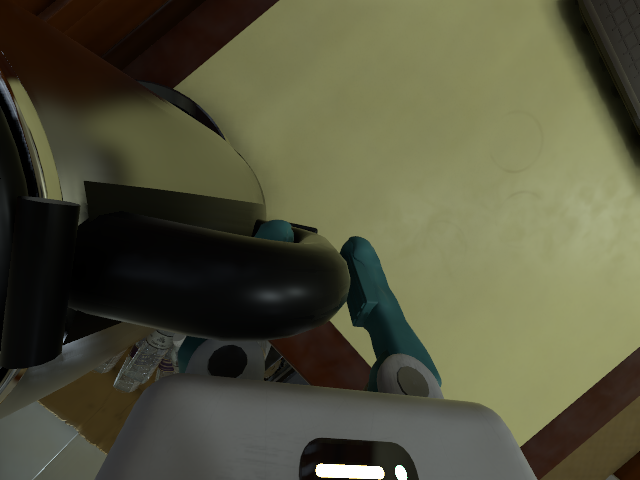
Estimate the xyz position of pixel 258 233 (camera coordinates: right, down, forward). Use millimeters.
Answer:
(-27, -3, 104)

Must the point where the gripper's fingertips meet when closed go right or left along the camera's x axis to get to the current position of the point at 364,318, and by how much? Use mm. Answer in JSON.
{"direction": "right", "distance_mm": 20}

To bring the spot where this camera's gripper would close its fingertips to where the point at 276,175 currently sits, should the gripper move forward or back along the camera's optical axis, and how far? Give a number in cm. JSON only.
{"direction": "forward", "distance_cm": 14.4}

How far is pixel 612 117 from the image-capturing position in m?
0.299

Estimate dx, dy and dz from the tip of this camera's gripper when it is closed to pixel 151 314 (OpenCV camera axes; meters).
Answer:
(-0.032, 0.011, -0.074)

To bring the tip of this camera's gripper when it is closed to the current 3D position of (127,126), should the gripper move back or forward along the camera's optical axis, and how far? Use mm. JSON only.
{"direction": "back", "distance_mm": 57}

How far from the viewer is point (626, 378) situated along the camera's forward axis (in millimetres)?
348

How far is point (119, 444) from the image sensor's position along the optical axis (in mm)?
34

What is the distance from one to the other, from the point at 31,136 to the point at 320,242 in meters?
0.067

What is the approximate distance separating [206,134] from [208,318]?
0.120 m

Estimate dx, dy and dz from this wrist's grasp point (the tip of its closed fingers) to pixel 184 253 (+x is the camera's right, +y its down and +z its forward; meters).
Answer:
(-0.025, -0.001, -0.074)

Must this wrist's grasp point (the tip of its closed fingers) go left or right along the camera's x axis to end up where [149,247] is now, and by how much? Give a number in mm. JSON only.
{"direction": "left", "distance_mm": 32}

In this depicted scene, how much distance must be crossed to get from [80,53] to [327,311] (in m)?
0.096

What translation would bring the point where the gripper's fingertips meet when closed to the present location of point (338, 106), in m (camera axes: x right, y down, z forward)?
(0.023, -0.150, 0.142)

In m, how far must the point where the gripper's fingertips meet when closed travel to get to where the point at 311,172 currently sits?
0.167

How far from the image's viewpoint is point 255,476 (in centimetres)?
3.4

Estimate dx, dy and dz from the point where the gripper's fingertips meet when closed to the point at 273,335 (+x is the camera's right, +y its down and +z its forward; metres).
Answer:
(-0.008, 0.018, -0.068)

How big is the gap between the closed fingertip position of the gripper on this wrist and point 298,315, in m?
0.069

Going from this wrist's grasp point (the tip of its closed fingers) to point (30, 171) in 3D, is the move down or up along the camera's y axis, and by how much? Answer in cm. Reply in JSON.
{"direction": "up", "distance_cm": 1.6}

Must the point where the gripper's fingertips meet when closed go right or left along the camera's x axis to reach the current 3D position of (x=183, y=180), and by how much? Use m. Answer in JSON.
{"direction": "left", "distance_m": 0.046}
